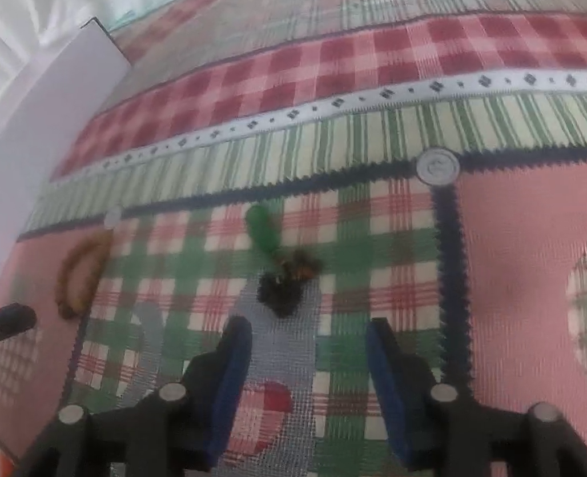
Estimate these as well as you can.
<question>Find the depth of the spot at [434, 90].
A: 19.8 centimetres B: 30.5 centimetres</question>
<answer>A</answer>
<question>The spot at [192, 380] vs the spot at [265, 173]: is the first one nearer the camera?
A: No B: Yes</question>
<answer>B</answer>
<question>Looking at this photo, what's the depth of the spot at [116, 325]?
A: 2.3 centimetres B: 21.1 centimetres C: 4.8 centimetres D: 10.1 centimetres</question>
<answer>B</answer>
<question>What's the extra depth of the spot at [124, 387] beyond the spot at [73, 419]?
A: 26.8 centimetres B: 58.8 centimetres C: 12.2 centimetres D: 5.6 centimetres</question>
<answer>C</answer>
<question>Let me know the depth of the spot at [185, 455].
A: 1.6 centimetres B: 0.8 centimetres C: 3.2 centimetres D: 6.5 centimetres</question>
<answer>D</answer>
<question>What's the as-the-crow-flies distance from the spot at [116, 325] to the spot at [185, 455]?
A: 78.8 centimetres B: 47.7 centimetres C: 28.9 centimetres D: 17.5 centimetres</question>
<answer>D</answer>
<question>The spot at [73, 419] and the spot at [192, 380]: distance?
A: 6.8 centimetres B: 3.4 centimetres</question>
<answer>B</answer>
<question>Distance between the spot at [124, 387] and the spot at [265, 173] please
A: 42.4 centimetres B: 16.3 centimetres C: 26.3 centimetres D: 68.3 centimetres</question>
<answer>B</answer>
